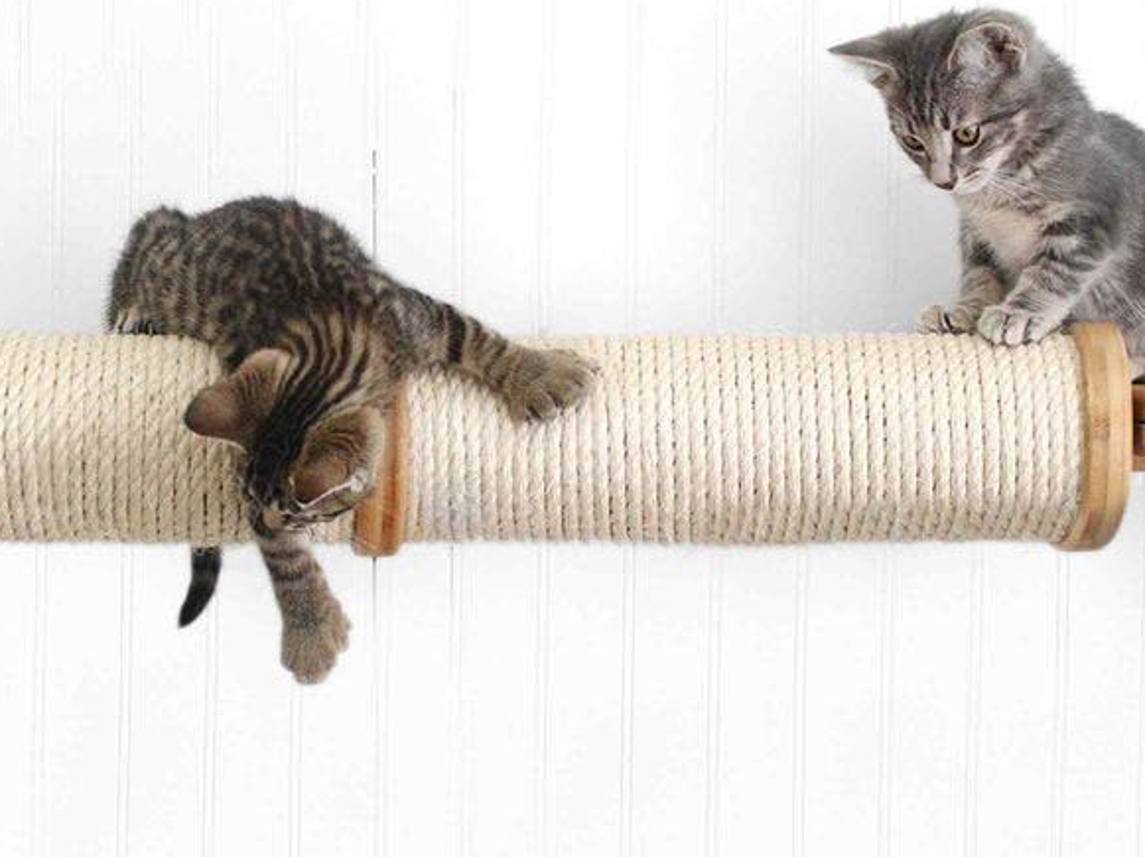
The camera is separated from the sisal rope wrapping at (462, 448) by 0.88 metres.
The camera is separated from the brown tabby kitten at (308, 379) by 0.85 metres.
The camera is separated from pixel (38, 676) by 1.07 metres.
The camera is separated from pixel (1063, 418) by 0.86 metres.
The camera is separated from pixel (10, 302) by 1.05 metres.
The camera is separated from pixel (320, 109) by 1.04 metres.
